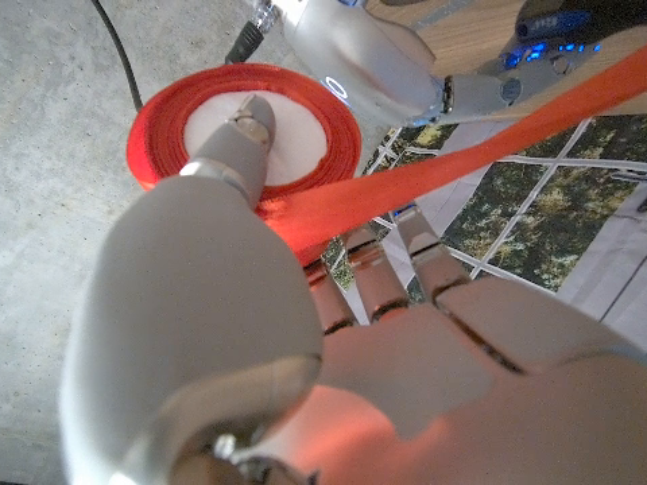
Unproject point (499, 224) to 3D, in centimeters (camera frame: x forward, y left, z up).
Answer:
(55.1, -30.5, 2.9)

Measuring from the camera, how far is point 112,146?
755 mm

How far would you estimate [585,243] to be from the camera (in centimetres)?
43.6

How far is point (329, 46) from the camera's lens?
19.2cm

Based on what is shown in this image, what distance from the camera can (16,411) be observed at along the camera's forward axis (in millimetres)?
822

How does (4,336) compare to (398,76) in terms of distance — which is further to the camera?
(4,336)

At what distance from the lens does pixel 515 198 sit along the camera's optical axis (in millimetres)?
554

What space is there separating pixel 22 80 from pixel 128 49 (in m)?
0.242

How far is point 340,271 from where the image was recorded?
840mm

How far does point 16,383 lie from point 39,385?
0.055 meters

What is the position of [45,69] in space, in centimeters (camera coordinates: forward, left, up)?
(66.2, 65.1, 37.1)

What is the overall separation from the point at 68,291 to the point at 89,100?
0.482m

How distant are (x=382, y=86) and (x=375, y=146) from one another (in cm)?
89.0

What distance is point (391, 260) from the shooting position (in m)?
0.711

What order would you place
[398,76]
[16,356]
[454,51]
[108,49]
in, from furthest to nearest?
[16,356], [108,49], [454,51], [398,76]

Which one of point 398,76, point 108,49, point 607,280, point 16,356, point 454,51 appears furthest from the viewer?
point 16,356

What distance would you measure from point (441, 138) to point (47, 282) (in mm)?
1108

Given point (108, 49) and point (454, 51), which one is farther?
point (108, 49)

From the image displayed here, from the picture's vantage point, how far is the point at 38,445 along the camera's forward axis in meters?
0.872

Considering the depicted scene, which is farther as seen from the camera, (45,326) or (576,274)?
(45,326)

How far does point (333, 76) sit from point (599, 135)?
51.5cm

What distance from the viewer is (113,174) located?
0.772m

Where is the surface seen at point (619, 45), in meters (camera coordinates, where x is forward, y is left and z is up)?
(0.406, -0.364, 0.224)
